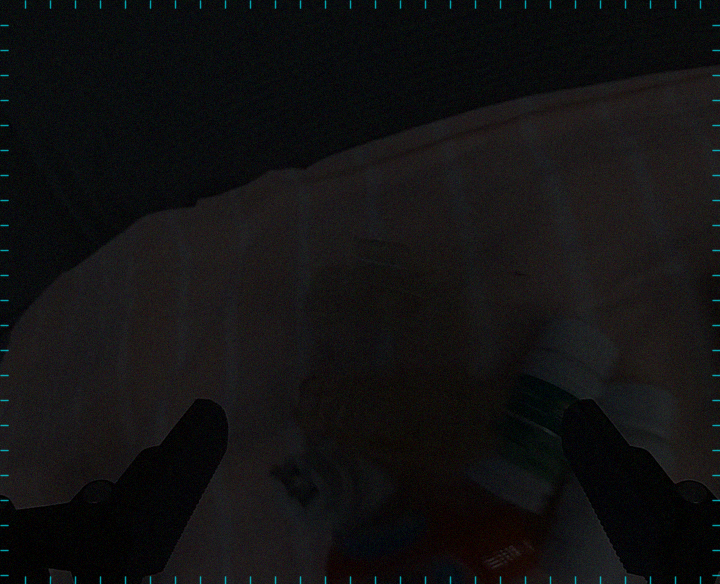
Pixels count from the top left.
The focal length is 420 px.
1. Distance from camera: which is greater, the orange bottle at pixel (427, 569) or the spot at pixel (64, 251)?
spot at pixel (64, 251)
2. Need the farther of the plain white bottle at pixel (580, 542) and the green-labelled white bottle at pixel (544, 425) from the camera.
green-labelled white bottle
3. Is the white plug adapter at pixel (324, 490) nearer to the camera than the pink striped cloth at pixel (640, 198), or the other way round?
white plug adapter
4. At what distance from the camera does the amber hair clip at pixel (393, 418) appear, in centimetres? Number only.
17.1
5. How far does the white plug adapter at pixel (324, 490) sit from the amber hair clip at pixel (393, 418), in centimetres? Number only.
4.2
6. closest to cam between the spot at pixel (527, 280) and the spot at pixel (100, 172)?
spot at pixel (527, 280)
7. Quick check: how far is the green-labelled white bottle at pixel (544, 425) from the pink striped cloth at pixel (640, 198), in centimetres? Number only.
13.5
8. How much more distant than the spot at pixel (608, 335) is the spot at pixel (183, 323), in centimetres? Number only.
11.8
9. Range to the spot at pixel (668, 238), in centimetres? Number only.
17.3
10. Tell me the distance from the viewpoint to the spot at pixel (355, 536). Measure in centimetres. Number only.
15.8
